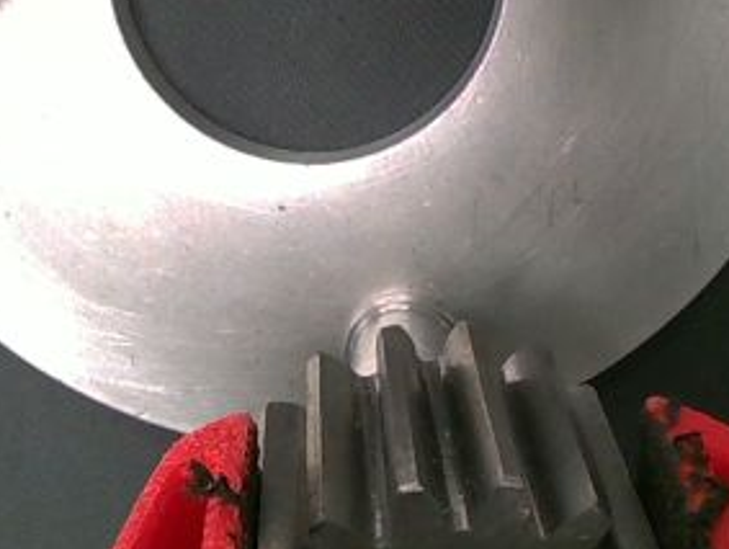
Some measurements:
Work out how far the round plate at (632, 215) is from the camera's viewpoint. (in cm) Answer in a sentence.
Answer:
The round plate at (632, 215) appears at a camera distance of 13 cm.
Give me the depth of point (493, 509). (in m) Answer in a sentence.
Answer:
Along the camera's viewing axis, point (493, 509) is 0.08 m out.
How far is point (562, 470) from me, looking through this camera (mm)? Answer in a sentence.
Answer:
Point (562, 470) has a depth from the camera of 89 mm.
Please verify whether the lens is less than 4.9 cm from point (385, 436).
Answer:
no
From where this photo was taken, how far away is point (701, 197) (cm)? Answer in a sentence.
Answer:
Point (701, 197) has a depth from the camera of 13 cm.
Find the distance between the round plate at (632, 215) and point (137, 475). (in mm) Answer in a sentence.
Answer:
The Euclidean distance from the round plate at (632, 215) to point (137, 475) measures 84 mm.
